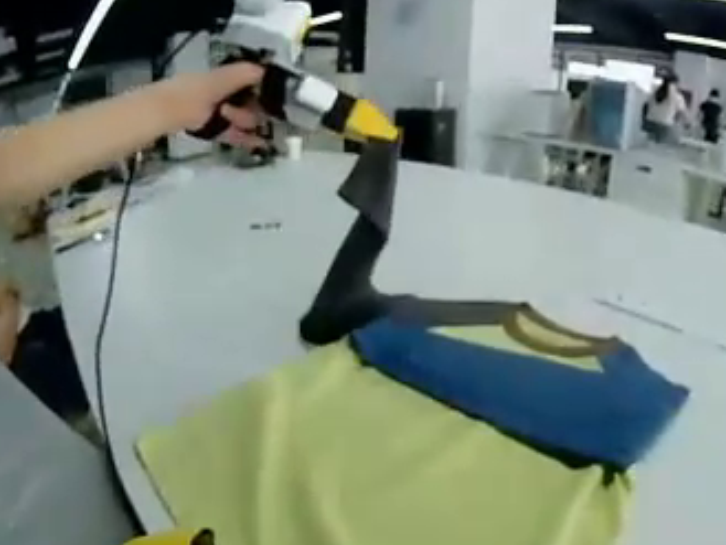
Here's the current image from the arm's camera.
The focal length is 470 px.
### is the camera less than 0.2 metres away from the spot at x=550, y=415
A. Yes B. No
B

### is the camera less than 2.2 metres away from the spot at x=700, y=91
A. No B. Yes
A

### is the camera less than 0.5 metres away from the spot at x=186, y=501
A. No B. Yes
B

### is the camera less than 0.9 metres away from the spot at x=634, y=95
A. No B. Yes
A

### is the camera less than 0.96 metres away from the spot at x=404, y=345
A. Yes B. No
A

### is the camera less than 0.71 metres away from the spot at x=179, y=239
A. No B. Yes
A

